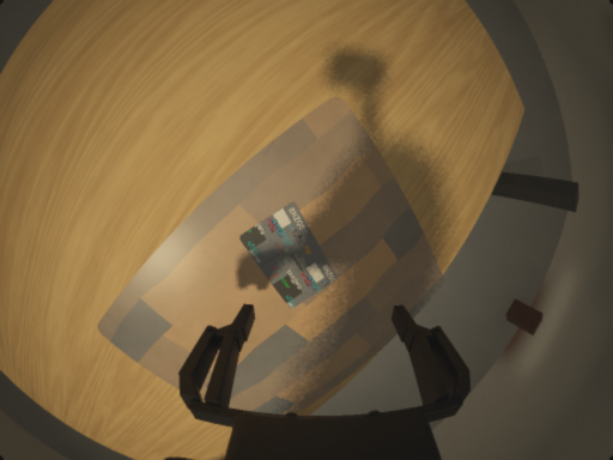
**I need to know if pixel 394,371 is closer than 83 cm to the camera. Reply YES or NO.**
NO

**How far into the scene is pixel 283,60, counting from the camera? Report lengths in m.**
about 0.161 m

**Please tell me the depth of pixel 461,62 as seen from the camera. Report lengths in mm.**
about 213 mm

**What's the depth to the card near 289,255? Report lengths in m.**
about 0.202 m

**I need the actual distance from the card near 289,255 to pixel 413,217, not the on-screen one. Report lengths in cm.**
about 13.9 cm

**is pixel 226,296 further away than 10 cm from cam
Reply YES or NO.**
YES

